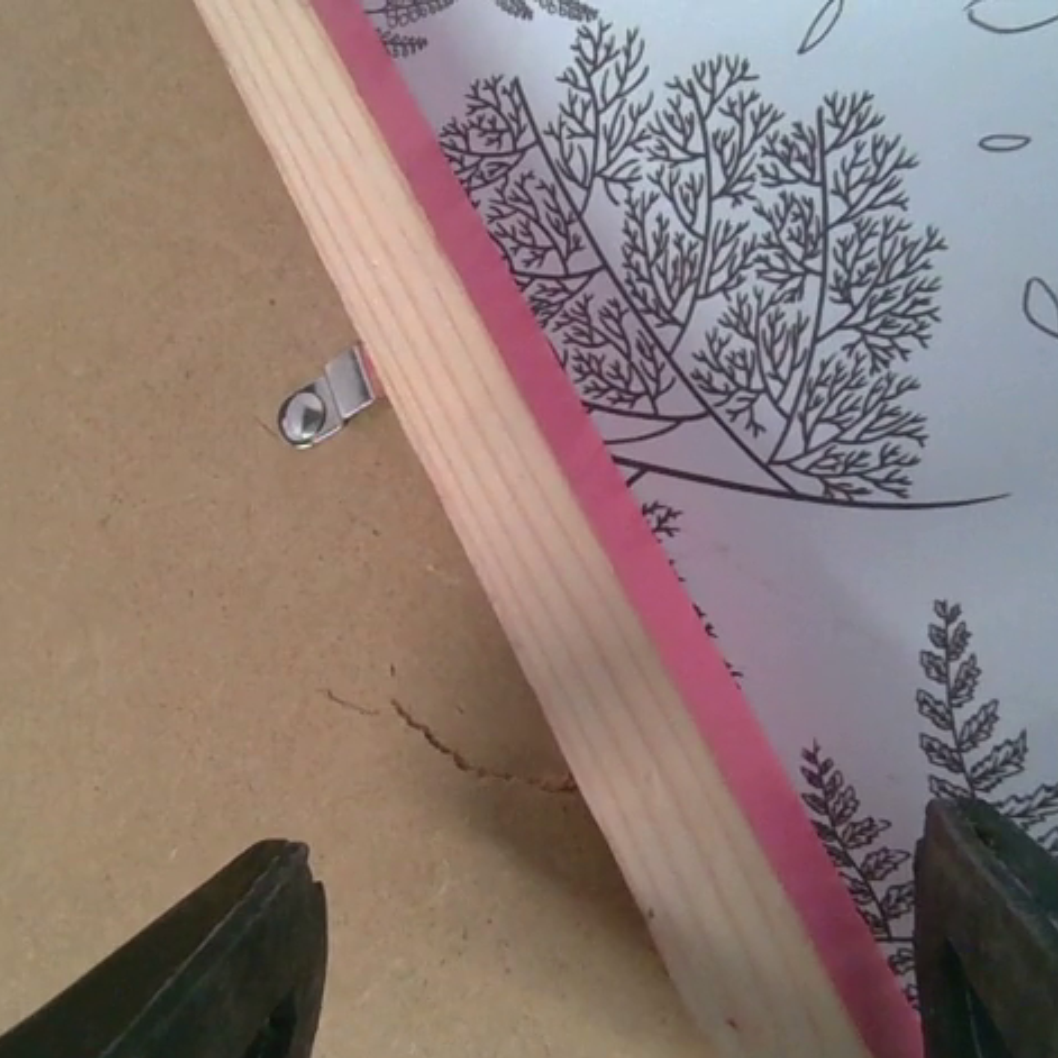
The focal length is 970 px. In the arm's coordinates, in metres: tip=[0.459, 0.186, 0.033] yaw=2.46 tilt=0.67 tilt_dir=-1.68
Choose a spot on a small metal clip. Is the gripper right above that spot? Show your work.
Small metal clip: pixel (317, 409)
Spot straight below the gripper: (593, 881)
Error right in the picture ≈ -0.047 m
Error up in the picture ≈ 0.057 m
Picture right, in the arm's axes = (cos(yaw), sin(yaw)) = (cos(2.46), sin(2.46)) = (-0.777, 0.630)
Picture up, in the arm's axes = (-sin(yaw), cos(yaw)) = (-0.630, -0.777)
Move = error right × picture right + error up × picture up = -0.047 × (-0.777, 0.630) + 0.057 × (-0.630, -0.777) = (0.001, -0.074) m
Goal = tip + move = (0.459, 0.186) + (0.001, -0.074) = (0.460, 0.112) m
Distance to move = √(0.001² + (-0.074)²) = 0.074 m
Lined up (within 0.02 m)? 0.074 ≥ 0.02, so no
